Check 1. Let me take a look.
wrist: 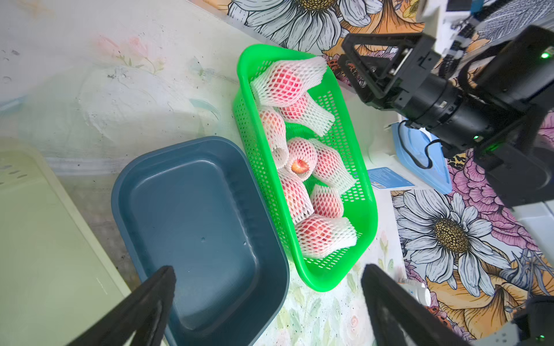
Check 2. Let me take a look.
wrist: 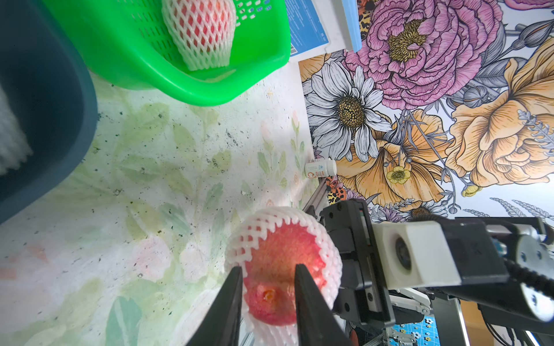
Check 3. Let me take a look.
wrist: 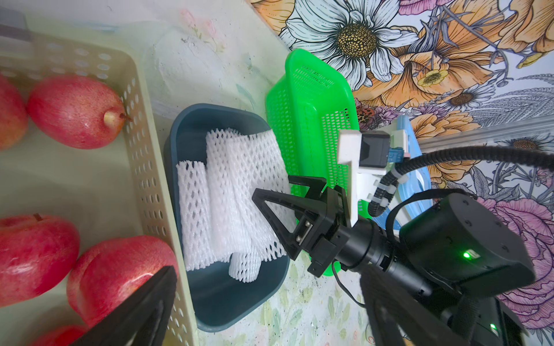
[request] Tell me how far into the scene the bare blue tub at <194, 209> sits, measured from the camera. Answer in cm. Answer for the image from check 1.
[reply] 28.4 cm.
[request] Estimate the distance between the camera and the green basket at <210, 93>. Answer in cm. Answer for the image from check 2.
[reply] It's roughly 12.8 cm from the lens.
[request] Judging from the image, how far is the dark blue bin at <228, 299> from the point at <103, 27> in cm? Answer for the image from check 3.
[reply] It's about 35.2 cm.
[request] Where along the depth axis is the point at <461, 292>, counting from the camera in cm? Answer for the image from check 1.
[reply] 62.2 cm or so.
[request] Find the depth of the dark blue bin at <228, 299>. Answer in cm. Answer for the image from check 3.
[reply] 25.7 cm or so.
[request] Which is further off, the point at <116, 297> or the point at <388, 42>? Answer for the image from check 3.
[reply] Probably the point at <388, 42>.
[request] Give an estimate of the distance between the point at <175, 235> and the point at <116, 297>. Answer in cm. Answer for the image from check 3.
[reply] Roughly 5.7 cm in a straight line.
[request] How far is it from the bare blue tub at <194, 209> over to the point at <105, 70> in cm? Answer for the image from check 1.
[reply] That's roughly 20.9 cm.
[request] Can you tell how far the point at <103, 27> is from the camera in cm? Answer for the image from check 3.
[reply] I'd estimate 23.1 cm.
